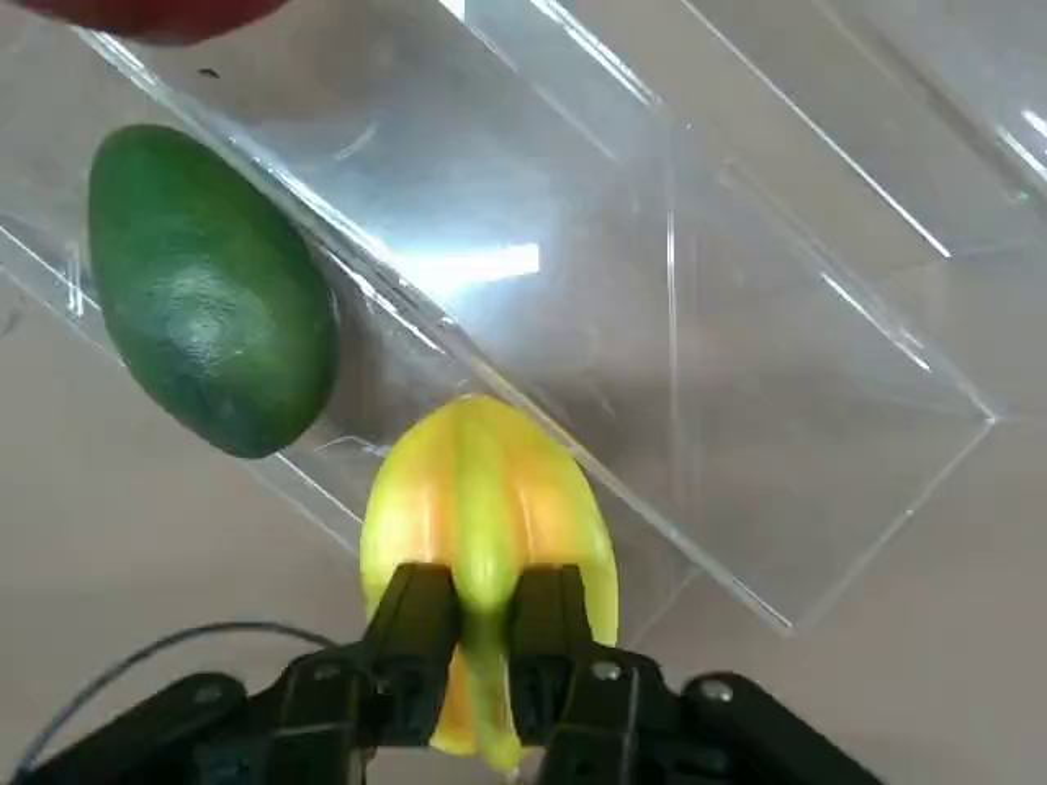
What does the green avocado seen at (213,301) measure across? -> 57 millimetres
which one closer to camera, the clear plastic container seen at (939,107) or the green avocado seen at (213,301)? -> The green avocado
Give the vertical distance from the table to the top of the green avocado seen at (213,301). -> 85 millimetres
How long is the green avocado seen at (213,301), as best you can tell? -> 86 millimetres
